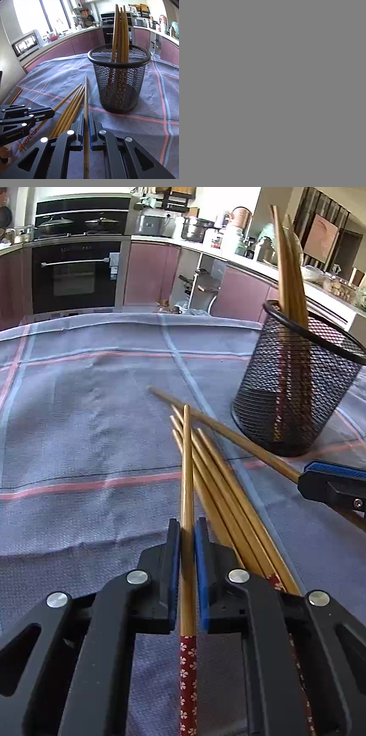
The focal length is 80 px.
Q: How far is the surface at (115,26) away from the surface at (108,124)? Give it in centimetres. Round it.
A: 18 centimeters
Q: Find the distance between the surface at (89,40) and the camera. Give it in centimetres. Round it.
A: 152 centimeters
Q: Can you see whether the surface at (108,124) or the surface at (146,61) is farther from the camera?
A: the surface at (108,124)
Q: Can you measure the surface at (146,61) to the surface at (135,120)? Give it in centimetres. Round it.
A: 10 centimeters
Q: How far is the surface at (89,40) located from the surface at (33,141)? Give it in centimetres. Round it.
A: 178 centimeters
